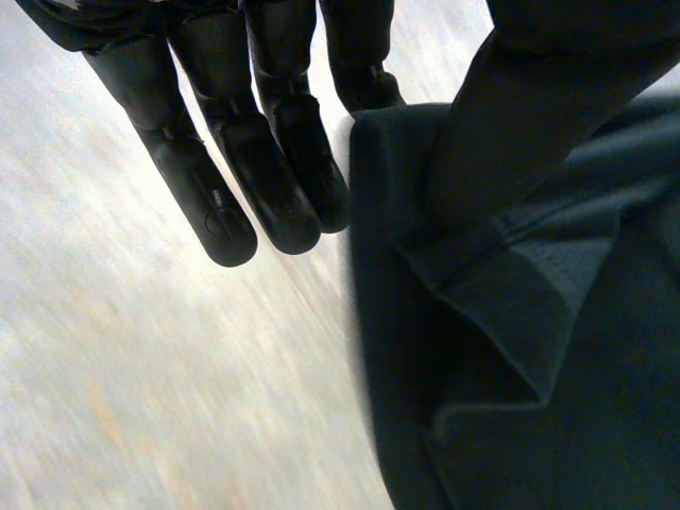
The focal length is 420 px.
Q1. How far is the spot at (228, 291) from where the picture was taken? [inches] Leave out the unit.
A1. 23.0

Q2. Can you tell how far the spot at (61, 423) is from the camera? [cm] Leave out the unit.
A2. 51.5

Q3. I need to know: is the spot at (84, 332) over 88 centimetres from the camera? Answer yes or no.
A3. No.

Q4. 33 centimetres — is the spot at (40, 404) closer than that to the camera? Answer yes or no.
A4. No.

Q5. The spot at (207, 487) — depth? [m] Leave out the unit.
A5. 0.537

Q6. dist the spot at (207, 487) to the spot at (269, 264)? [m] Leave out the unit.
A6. 0.304

